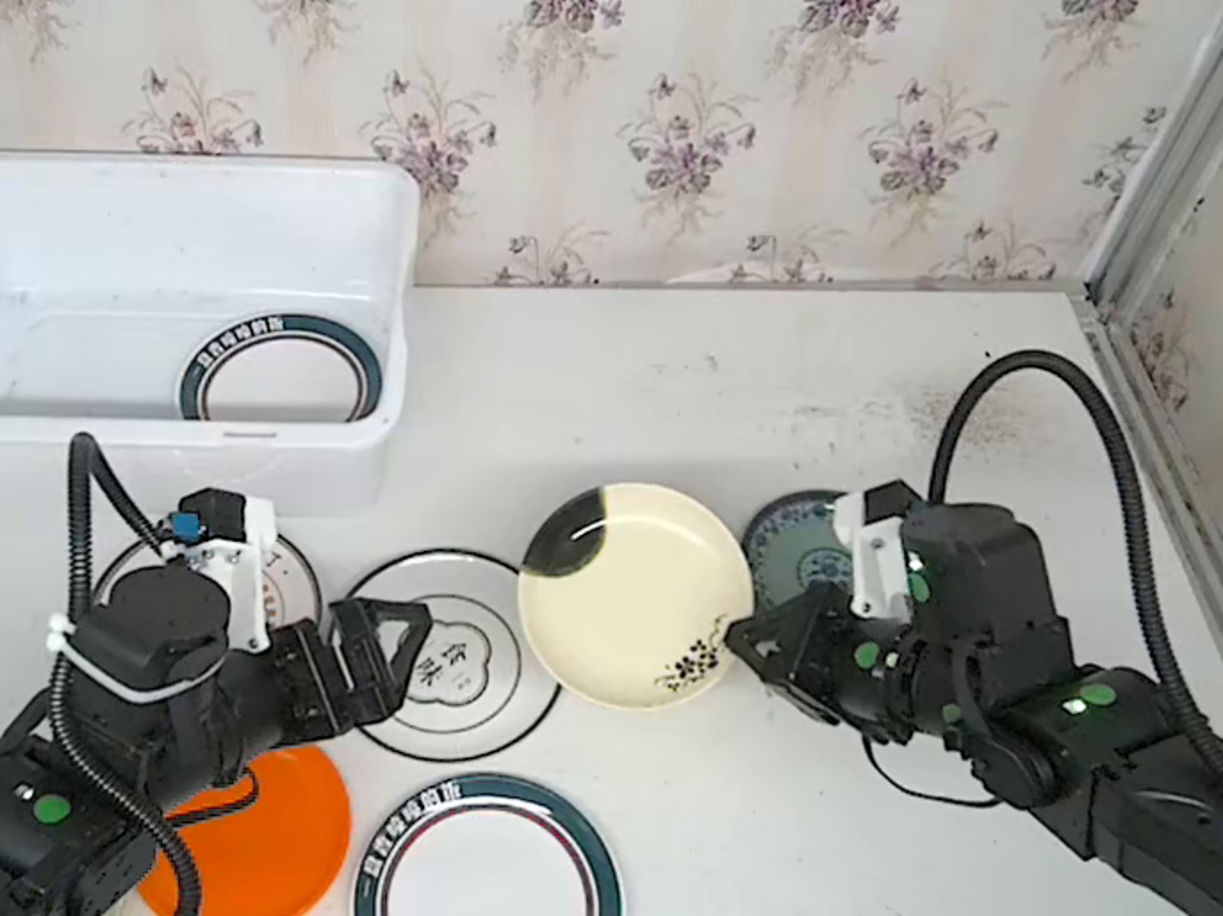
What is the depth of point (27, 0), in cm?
108.9
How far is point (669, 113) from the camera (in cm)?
117.3
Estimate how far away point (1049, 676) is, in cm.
64.6
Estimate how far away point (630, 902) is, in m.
0.855
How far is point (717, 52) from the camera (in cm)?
113.1
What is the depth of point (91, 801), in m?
0.580
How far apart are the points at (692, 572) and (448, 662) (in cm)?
21.7
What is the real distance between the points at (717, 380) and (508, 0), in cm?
38.1
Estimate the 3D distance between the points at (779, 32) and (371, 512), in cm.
53.5
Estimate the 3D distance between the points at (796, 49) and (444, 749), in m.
0.662
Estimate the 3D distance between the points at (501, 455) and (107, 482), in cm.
46.7
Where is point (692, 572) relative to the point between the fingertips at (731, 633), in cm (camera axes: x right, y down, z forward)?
-2.2, -3.7, 1.7
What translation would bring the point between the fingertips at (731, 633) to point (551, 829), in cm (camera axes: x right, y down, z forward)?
-11.2, 14.2, 5.0
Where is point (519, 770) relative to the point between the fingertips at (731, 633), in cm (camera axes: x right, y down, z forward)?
-13.3, 11.1, 8.5
